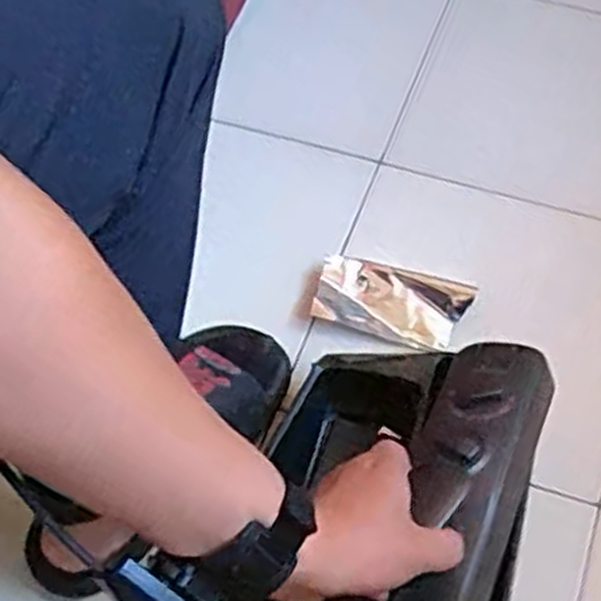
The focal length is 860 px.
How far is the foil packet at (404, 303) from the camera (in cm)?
83.0
